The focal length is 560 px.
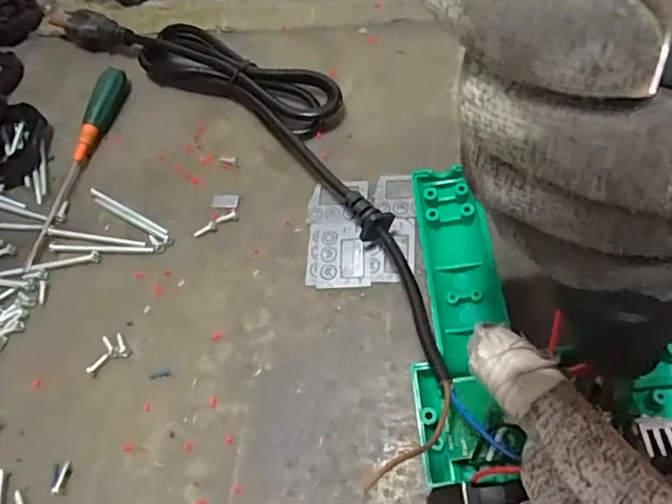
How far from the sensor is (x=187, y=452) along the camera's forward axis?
26.7 centimetres

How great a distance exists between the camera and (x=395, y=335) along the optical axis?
0.909 feet

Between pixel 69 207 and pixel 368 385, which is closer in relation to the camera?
pixel 368 385

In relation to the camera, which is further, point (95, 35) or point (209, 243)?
point (95, 35)

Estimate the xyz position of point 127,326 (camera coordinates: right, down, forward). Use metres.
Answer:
(-0.110, 0.039, 0.305)

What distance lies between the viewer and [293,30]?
40.0 centimetres

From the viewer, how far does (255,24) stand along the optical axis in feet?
1.343

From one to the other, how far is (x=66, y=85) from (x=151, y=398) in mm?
245

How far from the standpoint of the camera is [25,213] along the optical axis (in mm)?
349

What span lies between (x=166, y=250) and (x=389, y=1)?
0.797 feet

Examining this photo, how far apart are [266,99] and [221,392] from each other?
177 mm

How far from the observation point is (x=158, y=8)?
1.423 feet

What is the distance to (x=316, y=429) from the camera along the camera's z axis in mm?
263

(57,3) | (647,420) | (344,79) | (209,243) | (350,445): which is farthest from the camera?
(57,3)

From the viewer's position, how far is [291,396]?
0.892ft

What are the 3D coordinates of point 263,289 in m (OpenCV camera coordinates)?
(-0.039, 0.020, 0.303)

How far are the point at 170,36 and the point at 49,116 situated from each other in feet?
0.328

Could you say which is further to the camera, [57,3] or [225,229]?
[57,3]

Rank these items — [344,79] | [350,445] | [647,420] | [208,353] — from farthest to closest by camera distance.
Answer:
[344,79] → [208,353] → [350,445] → [647,420]

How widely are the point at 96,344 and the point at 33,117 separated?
17.0cm

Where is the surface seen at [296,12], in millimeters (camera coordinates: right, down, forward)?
(-29, -177, 408)

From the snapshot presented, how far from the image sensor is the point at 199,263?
0.316 metres

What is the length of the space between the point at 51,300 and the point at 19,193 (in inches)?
3.38
